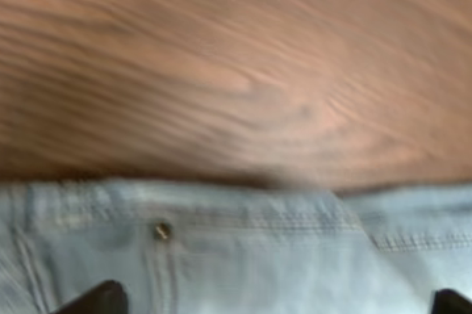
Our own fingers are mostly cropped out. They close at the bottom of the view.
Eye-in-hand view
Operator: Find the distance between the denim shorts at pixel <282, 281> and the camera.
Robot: 256 millimeters
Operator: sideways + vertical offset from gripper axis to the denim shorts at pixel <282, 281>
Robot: right by 1 millimeter / down by 110 millimeters
